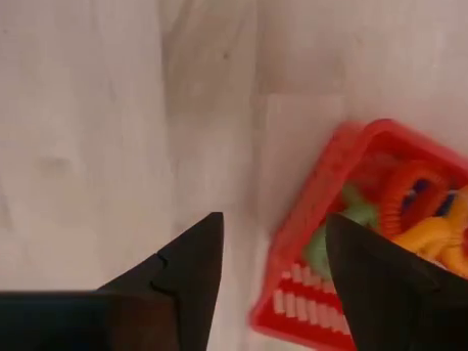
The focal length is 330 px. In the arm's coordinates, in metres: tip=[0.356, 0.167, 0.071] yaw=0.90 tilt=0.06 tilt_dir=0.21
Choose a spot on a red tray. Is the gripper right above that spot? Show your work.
Red tray: pixel (416, 237)
Going straight down, the gripper lands at: (263, 146)
Error right in the picture ~ 0.070 m
Error up in the picture ~ -0.031 m
Picture right, in the arm's axes = (cos(yaw), sin(yaw)) = (cos(0.90), sin(0.90)) = (0.622, 0.783)
Picture up, in the arm's axes = (-sin(yaw), cos(yaw)) = (-0.783, 0.622)
Move = error right * picture right + error up * picture up = 0.070 * (0.622, 0.783) + (-0.031) * (-0.783, 0.622) = (0.068, 0.036) m
Goal = tip + move = (0.356, 0.167) + (0.068, 0.036) = (0.424, 0.203) m
Distance to move = sqrt(0.068**2 + 0.036**2) = 0.077 m
Lined up (within 0.02 m)? 0.077 >= 0.02, so no
